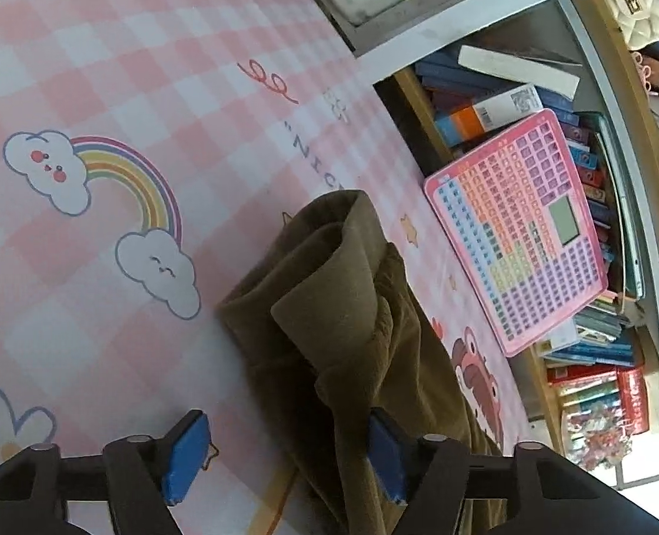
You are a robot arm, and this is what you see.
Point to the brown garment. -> (346, 319)
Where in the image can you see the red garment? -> not in frame
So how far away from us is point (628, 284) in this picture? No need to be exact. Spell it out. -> fifty-seven centimetres
